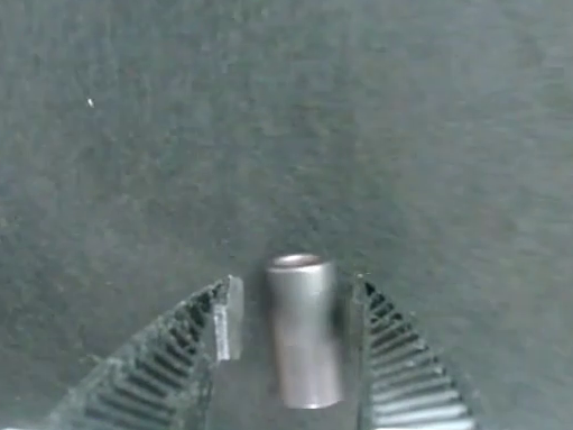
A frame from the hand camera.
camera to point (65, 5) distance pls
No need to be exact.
About 6in

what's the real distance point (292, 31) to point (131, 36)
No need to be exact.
About 2in

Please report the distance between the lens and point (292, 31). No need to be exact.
About 5in

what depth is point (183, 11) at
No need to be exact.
About 5in

